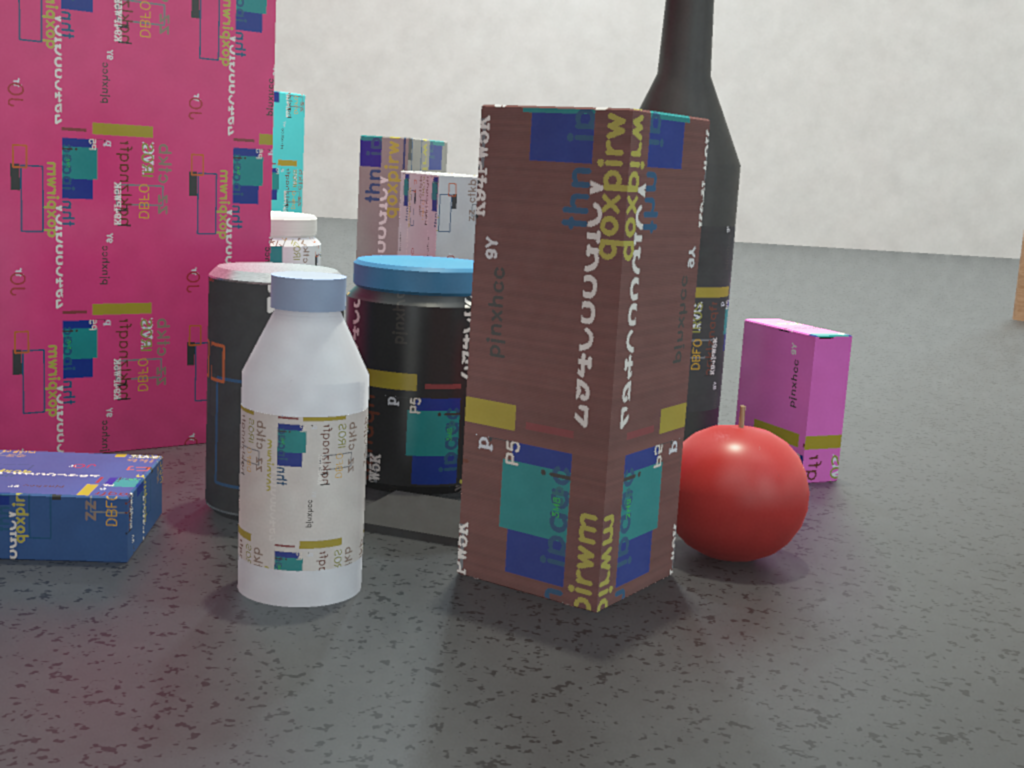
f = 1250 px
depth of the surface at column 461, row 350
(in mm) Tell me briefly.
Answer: It's 662 mm away.
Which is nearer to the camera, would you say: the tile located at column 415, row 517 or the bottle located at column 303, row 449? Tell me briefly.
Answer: The bottle is the nearer one.
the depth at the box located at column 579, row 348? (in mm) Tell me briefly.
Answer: About 501 mm.
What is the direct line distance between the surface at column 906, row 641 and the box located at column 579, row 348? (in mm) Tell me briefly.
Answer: Around 176 mm, point to point.
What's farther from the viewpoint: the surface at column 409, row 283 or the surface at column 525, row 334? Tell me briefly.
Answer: I think the surface at column 409, row 283.
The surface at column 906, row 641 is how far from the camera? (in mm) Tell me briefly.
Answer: Depth: 500 mm.
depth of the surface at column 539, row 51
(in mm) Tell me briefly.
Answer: It's roughly 3449 mm from the lens.
